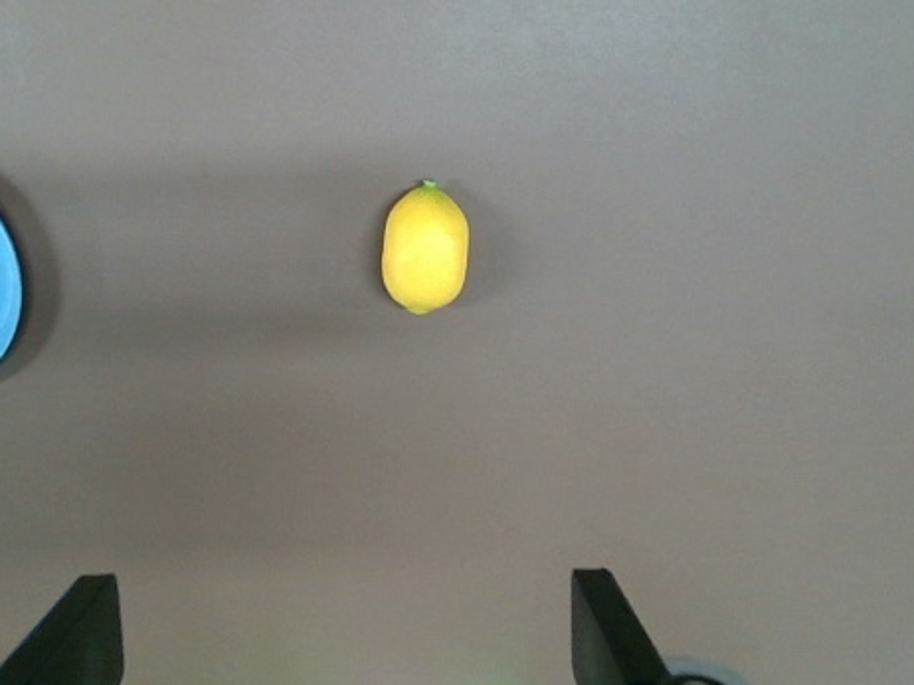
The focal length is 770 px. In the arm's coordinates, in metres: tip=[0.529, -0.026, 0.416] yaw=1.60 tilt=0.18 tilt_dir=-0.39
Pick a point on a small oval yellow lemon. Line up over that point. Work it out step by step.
Small oval yellow lemon: pixel (426, 228)
Where the gripper would land: (415, 241)
Error right in the picture ≈ 0.007 m
Error up in the picture ≈ 0.008 m
Picture right, in the arm's axes = (cos(yaw), sin(yaw)) = (cos(1.60), sin(1.60)) = (-0.029, 1.000)
Picture up, in the arm's axes = (-sin(yaw), cos(yaw)) = (-1.000, -0.029)
Move = error right × picture right + error up × picture up = 0.007 × (-0.029, 1.000) + 0.008 × (-1.000, -0.029) = (-0.008, 0.007) m
New position = tip + move = (0.529, -0.026) + (-0.008, 0.007) = (0.521, -0.019) m
Length of the move = √((-0.008)² + 0.007²) = 0.011 m
Lined up before moving (within 0.02 m)? 0.011 < 0.02, so yes
